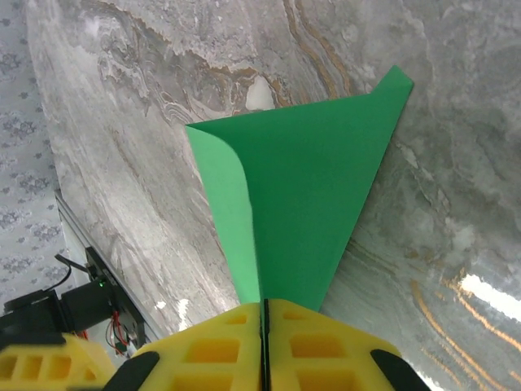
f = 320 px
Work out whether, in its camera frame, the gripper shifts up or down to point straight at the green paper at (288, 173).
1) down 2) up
2

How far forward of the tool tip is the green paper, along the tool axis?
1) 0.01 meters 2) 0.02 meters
2

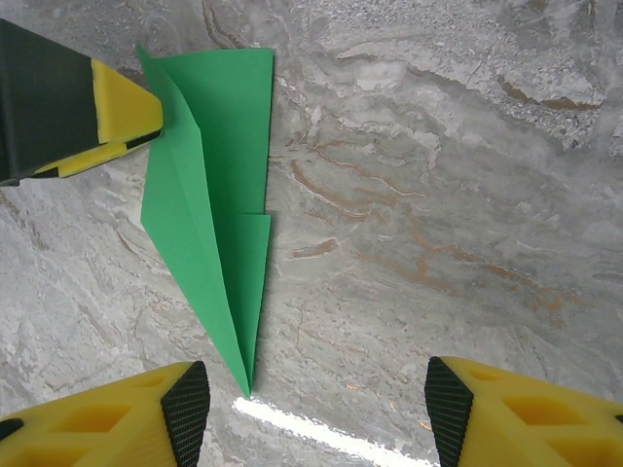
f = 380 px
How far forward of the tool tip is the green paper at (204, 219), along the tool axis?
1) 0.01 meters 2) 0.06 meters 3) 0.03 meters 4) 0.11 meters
4

